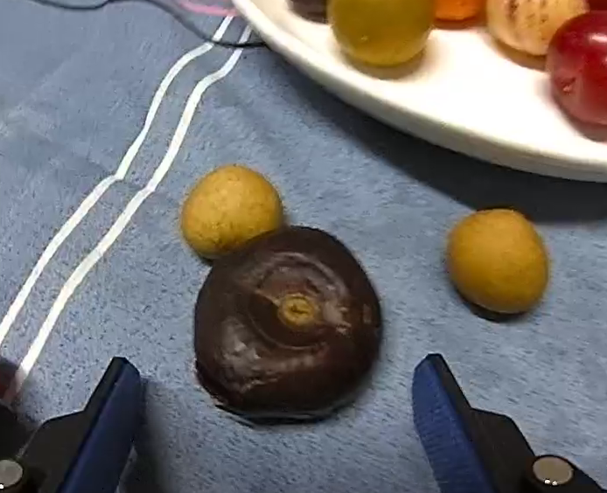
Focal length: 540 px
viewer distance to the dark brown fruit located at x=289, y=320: 11.7 centimeters
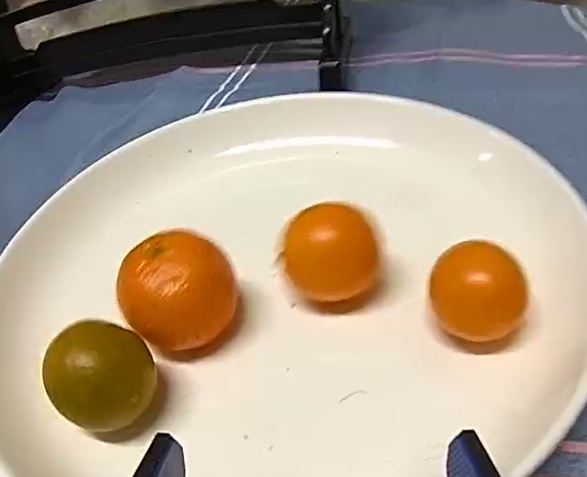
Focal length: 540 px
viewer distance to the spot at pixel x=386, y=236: 23.2 centimeters
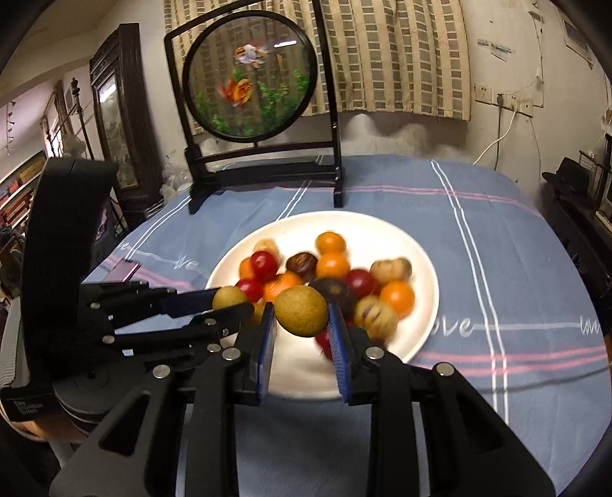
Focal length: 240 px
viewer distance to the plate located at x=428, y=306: 19.6 centimeters
